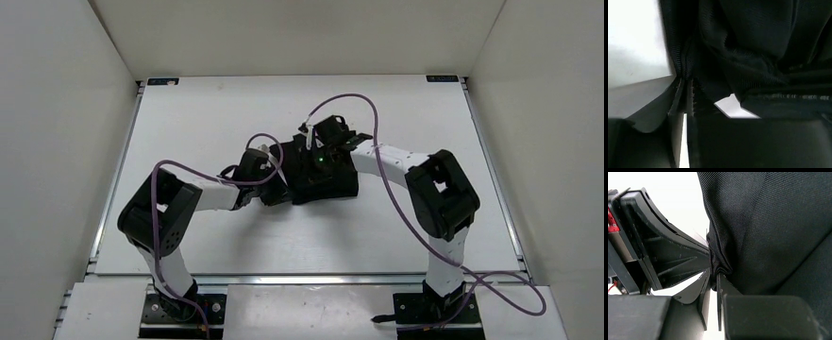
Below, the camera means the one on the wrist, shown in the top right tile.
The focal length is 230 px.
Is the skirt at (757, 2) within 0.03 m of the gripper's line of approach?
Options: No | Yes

No

